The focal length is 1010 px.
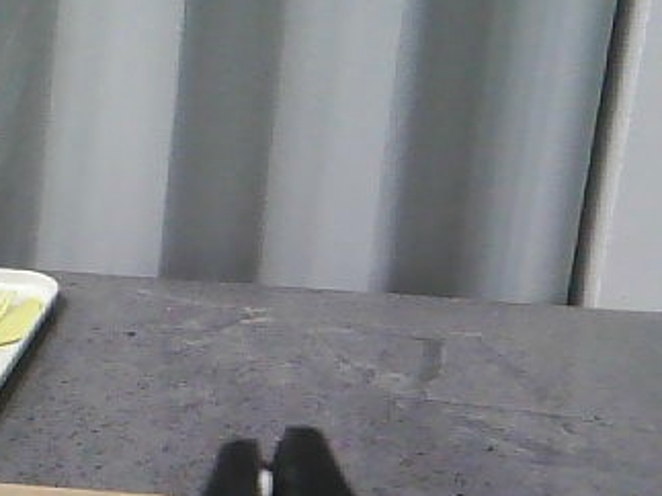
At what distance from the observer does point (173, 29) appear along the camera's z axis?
2.413ft

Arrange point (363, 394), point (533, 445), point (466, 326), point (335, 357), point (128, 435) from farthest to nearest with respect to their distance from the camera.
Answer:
point (466, 326) → point (335, 357) → point (363, 394) → point (533, 445) → point (128, 435)

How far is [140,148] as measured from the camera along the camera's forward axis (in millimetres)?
774

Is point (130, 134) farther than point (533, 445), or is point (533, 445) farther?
point (130, 134)

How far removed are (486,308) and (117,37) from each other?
348mm

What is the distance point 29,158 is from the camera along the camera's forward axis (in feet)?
2.664

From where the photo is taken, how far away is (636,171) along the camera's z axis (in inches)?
30.13

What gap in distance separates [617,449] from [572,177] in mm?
259

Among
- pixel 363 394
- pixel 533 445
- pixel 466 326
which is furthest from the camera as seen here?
pixel 466 326

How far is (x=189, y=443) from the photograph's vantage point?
53.3 cm

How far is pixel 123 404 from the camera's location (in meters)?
0.569

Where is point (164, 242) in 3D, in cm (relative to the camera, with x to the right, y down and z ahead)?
(-13.1, -0.4, 79.0)

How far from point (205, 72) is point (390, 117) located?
0.472ft

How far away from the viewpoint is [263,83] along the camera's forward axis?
79.2 centimetres

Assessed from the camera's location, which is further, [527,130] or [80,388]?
[527,130]

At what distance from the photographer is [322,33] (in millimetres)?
774

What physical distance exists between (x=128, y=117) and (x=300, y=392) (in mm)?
286

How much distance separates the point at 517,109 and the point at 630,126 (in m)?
0.081

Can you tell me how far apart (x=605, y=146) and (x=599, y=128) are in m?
0.015

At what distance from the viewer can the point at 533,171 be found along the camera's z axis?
780mm

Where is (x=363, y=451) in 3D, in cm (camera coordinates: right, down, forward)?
(1.7, 10.9, 54.5)

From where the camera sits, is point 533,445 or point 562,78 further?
point 562,78

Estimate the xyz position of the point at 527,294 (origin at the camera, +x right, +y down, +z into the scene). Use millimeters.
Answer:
(153, 36, 803)
